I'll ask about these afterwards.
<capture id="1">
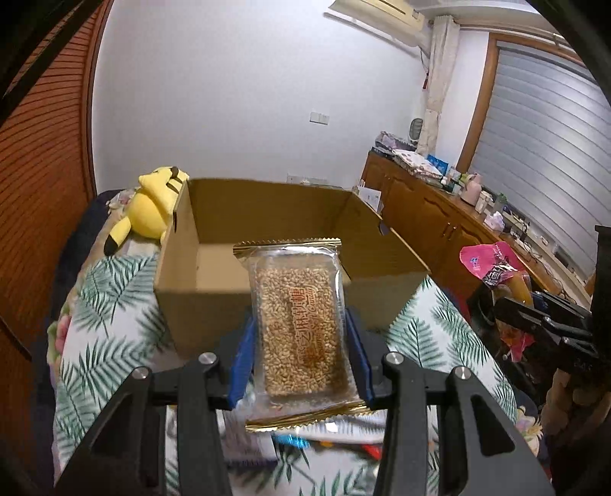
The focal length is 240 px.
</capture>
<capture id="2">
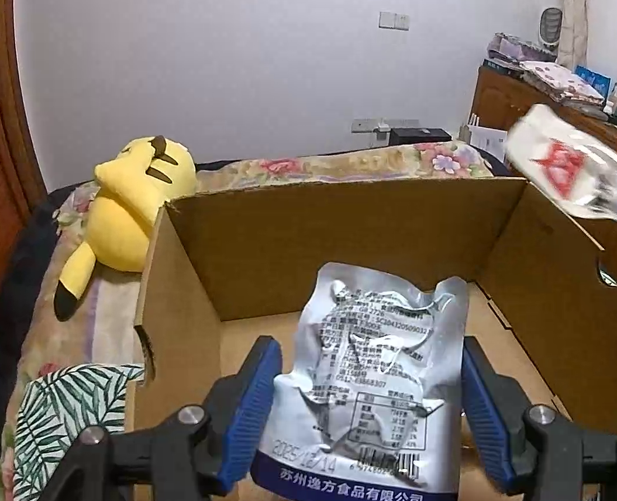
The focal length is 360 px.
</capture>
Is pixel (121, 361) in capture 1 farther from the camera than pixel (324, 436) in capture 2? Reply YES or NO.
YES
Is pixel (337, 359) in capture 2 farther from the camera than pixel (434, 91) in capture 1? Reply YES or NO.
NO
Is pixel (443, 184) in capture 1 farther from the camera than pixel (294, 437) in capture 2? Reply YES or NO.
YES
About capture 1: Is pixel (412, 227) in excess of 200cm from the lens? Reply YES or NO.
NO
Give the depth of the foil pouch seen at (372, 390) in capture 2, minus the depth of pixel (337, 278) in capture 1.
-2.5cm
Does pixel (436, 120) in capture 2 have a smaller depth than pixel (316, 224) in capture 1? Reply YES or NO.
NO
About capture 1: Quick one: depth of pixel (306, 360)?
10.2cm
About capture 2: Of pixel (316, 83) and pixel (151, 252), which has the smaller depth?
pixel (151, 252)
